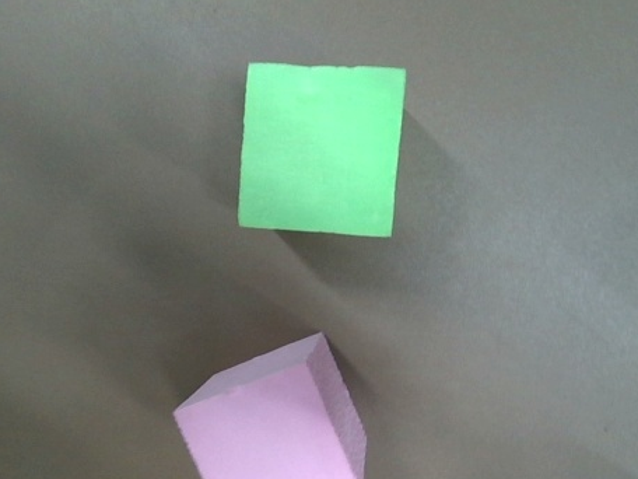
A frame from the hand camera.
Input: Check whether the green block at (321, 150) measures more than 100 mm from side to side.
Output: No
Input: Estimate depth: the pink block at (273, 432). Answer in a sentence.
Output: The pink block at (273, 432) sits about 216 mm away.
